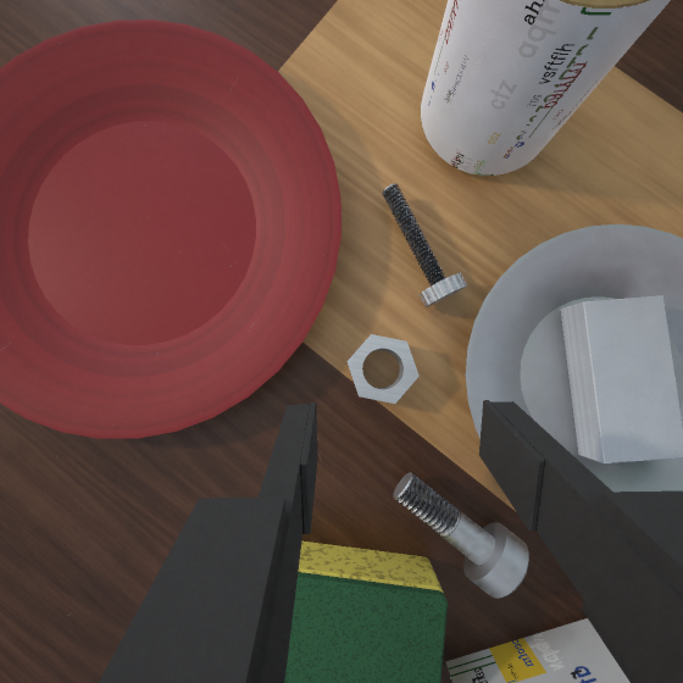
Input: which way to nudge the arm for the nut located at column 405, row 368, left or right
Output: right
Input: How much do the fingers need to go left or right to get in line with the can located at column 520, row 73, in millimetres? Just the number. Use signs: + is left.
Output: -45
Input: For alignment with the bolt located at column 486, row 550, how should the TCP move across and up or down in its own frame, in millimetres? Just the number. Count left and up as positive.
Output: (-47, -73)
